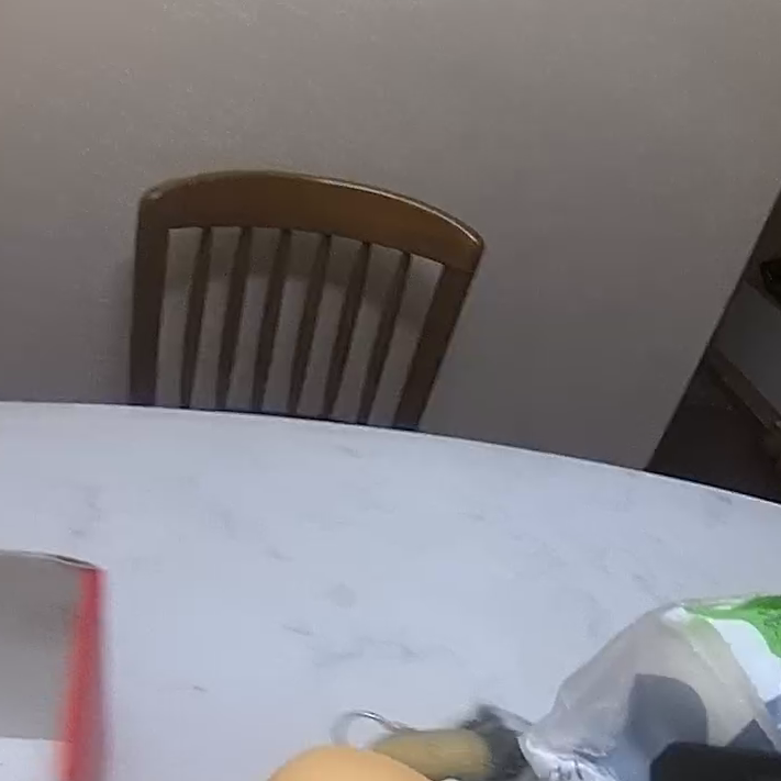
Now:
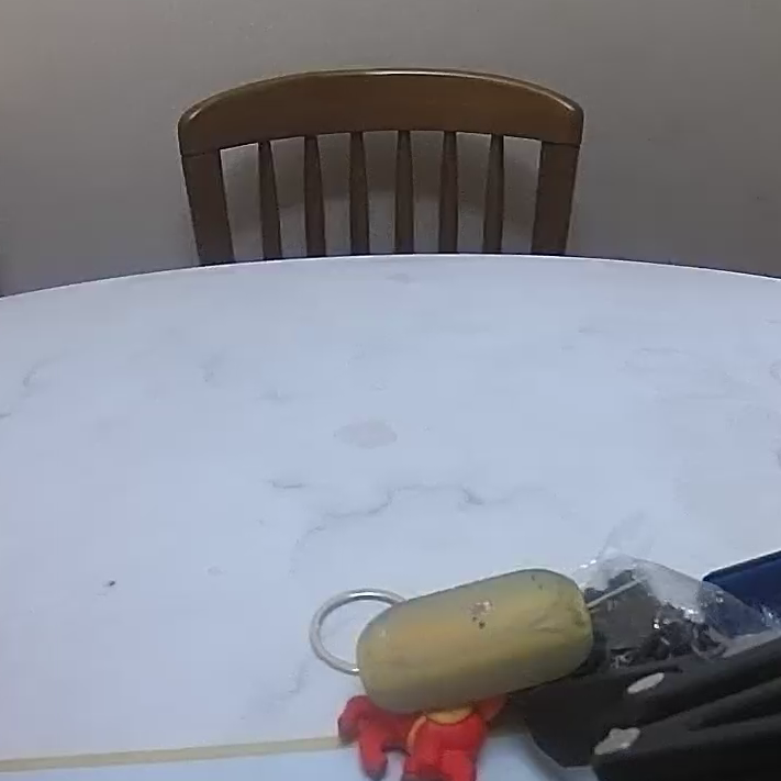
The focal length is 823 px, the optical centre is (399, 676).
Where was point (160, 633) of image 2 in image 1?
[229, 722]
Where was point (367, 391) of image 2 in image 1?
[331, 556]
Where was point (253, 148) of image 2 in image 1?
[198, 230]
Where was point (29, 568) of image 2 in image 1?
[131, 666]
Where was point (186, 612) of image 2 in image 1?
[241, 709]
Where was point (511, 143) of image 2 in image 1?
[417, 260]
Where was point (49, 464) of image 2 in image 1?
[124, 583]
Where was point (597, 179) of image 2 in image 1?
[479, 288]
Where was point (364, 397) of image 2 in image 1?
[329, 561]
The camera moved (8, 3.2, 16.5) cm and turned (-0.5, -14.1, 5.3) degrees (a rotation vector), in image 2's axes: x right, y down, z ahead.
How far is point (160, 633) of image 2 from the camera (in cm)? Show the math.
Same point in image 1: (229, 722)
Lens distortion: small
Corrected for the turn = (229, 722) rotated by (0.5, 14.1, -5.3) degrees = (438, 720)
Disparity in x = 438 - 160 = 278 px
Pixels from centre = 438 - 399 = 39 px
Depth = (focal length * move right - pixels from centre * move ahead) / disparity = (823 * 8 - 39 * 16.5) / 278 = (6584 - 643.5) / 278 = 5940.5 / 278 = 21.4 cm
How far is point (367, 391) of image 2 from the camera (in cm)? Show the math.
Same point in image 1: (331, 556)
Lens distortion: too large to triangulate
Estimated depth ≈ 28.8 cm
